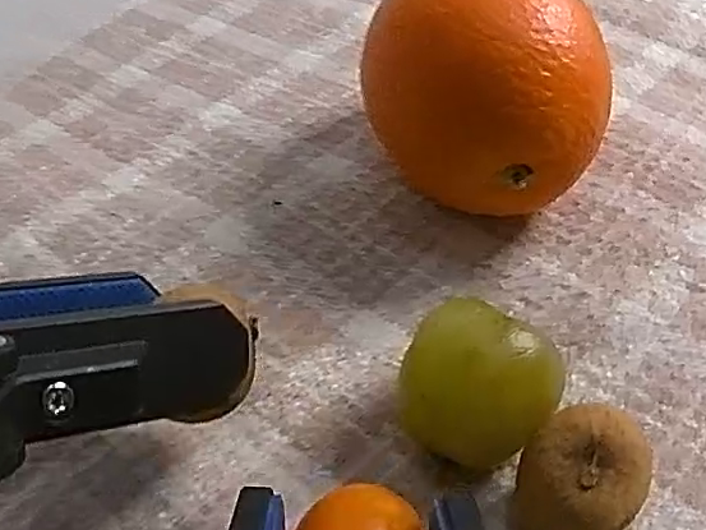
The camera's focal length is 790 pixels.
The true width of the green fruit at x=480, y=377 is 3.0 cm.
